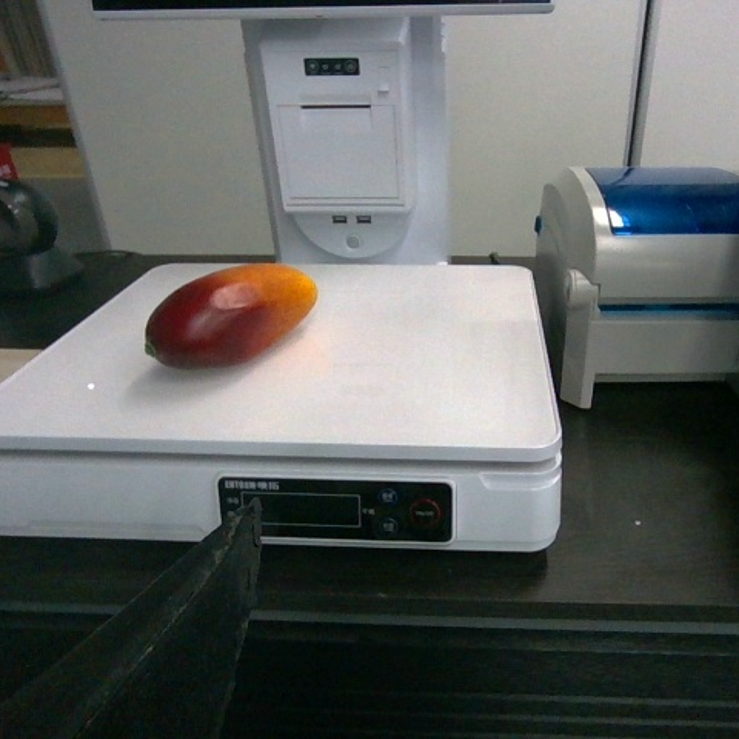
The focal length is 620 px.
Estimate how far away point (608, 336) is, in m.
0.485
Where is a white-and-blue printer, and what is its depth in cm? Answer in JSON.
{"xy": [670, 279], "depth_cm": 46.7}
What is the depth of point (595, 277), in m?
0.465
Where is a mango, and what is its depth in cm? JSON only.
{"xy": [231, 313], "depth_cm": 37.9}
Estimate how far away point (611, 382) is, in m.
0.560
